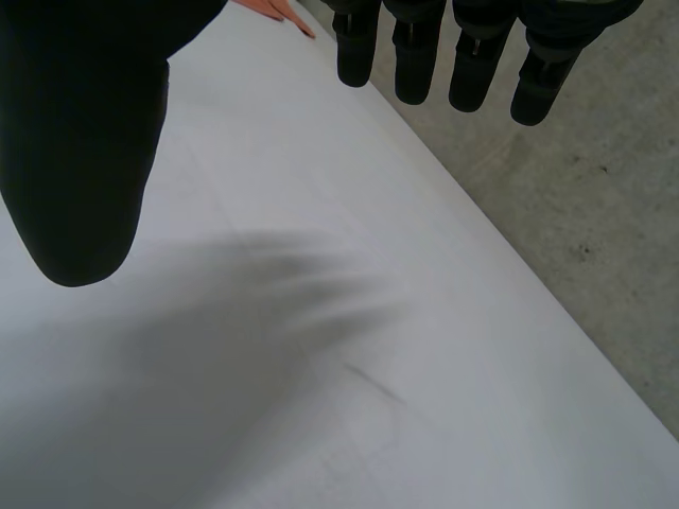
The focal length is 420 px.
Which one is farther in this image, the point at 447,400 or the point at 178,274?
the point at 447,400

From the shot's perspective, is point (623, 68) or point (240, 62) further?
point (623, 68)

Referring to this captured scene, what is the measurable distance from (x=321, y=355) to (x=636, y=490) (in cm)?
32.6

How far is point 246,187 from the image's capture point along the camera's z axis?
0.274 m

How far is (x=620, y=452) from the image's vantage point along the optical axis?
382 millimetres

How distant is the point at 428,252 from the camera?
39.6cm

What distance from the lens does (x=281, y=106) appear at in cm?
40.7

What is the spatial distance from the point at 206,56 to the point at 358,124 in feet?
0.710

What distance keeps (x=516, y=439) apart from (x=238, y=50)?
43.3 centimetres

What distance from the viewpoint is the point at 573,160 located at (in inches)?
24.00

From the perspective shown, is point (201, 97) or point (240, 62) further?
point (240, 62)

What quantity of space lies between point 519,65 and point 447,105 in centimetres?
12.6

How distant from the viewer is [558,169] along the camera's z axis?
2.039 ft

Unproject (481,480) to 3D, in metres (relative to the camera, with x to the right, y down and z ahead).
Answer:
(0.080, 0.127, 0.229)

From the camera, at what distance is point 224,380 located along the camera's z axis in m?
0.170

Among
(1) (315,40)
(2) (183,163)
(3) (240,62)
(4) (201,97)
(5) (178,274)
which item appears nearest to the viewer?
(5) (178,274)

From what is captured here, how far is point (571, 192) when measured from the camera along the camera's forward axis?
0.613 metres

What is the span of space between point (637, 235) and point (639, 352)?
16.0 centimetres

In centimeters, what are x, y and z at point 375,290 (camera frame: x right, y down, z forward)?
(2.7, 2.7, 29.0)

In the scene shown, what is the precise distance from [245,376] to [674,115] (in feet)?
2.103

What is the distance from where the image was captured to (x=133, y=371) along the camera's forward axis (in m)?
0.150

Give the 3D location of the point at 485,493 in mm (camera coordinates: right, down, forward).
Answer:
(81, 131, 224)

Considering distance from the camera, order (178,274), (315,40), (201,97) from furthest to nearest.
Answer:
(315,40)
(201,97)
(178,274)
